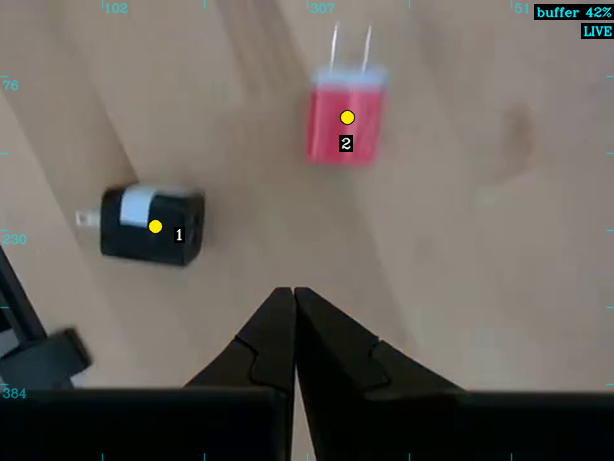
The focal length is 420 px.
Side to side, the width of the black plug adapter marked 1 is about three centimetres.
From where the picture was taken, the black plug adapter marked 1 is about eighteen centimetres away.
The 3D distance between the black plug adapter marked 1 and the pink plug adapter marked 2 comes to nine centimetres.
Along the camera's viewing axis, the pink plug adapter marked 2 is sixteen centimetres out.
